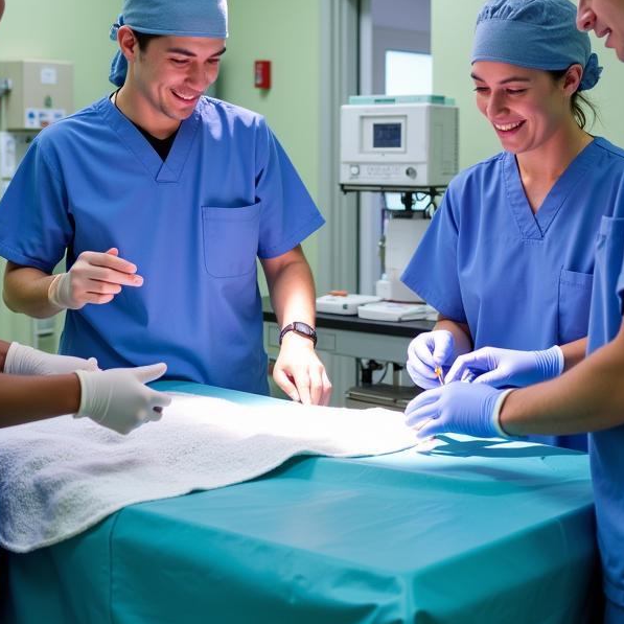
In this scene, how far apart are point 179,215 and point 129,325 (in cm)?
23

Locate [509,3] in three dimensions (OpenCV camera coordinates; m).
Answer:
(0.34, -0.53, 1.98)

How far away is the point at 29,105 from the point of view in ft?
14.4

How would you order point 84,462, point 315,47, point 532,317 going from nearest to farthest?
point 84,462 < point 532,317 < point 315,47

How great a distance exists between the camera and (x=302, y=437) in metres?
1.73

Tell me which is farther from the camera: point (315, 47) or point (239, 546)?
point (315, 47)

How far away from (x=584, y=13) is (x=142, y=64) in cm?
96

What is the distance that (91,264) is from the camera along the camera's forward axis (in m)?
1.90

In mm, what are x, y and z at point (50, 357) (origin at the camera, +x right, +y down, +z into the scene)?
(-421, 73, 1882)

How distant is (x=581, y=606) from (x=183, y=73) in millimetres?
1200

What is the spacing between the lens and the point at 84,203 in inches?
83.5

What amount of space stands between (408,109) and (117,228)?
5.50ft

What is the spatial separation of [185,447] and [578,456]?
0.57 meters

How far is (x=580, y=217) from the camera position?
6.44 feet

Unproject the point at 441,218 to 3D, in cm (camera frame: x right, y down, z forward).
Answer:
(24, -17, 216)

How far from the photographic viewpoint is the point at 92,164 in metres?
2.13

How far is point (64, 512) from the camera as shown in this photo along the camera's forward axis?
1459 millimetres

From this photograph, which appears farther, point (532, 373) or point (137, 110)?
point (137, 110)

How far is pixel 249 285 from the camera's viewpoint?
2.27 m

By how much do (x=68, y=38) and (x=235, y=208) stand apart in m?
2.74

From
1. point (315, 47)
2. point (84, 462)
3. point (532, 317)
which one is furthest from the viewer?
point (315, 47)

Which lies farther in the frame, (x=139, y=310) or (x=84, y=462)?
(x=139, y=310)

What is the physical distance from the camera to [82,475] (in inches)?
60.1
